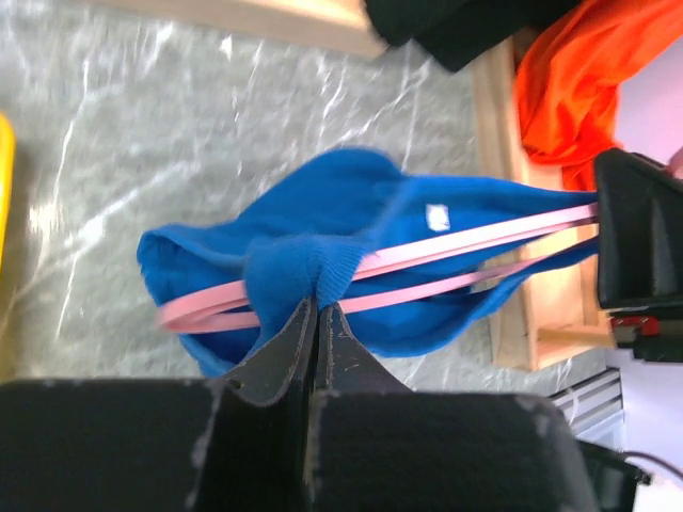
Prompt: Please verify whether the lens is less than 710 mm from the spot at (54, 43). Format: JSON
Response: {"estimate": true}

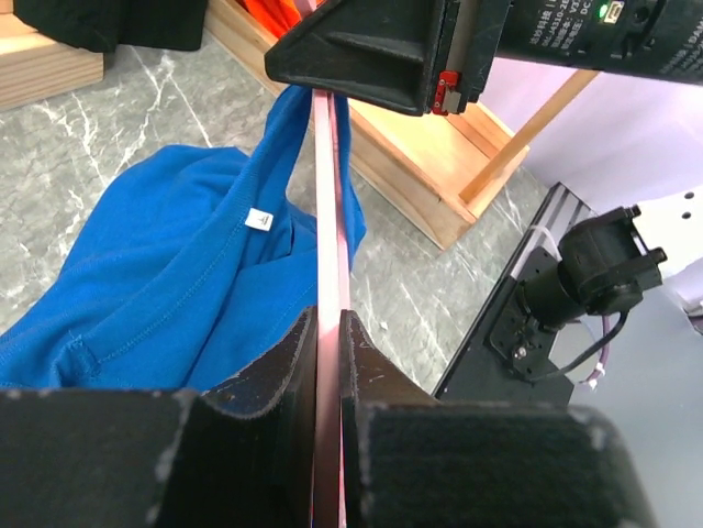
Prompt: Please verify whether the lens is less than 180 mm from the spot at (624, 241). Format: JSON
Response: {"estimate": false}

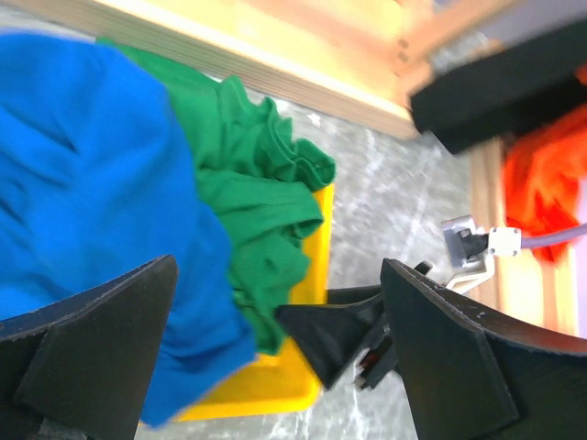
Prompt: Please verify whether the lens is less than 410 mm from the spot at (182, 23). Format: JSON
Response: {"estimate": true}

